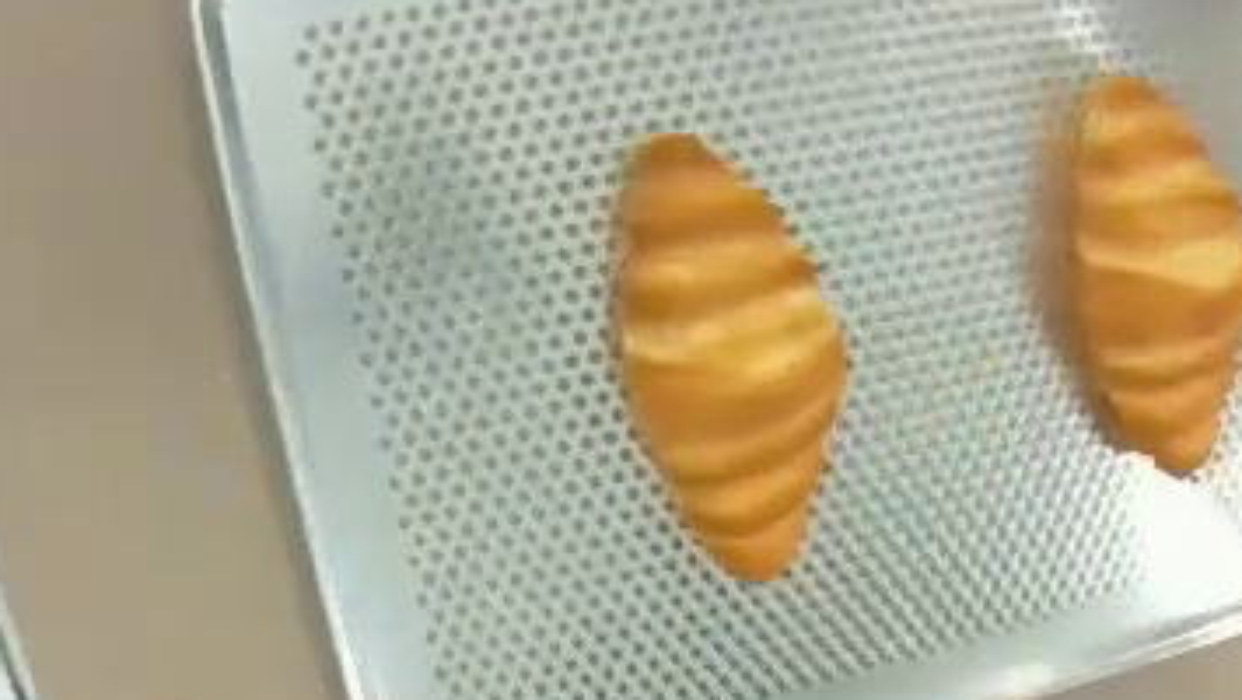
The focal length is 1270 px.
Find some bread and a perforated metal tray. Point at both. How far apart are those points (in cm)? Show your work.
Bread: at (729, 337), depth ≈ 37.1 cm
Perforated metal tray: at (879, 33), depth ≈ 40.6 cm
Difference in the image plane ≈ 11.8 cm
Depth difference = 40.6 − 37.1 = 3.5 cm
Total distance = √(difference in the image plane² + depth difference²) = √(11.8² + 3.5²) = 12.3 cm
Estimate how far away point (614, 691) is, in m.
0.437
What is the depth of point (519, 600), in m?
0.425
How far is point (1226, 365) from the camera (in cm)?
40.7
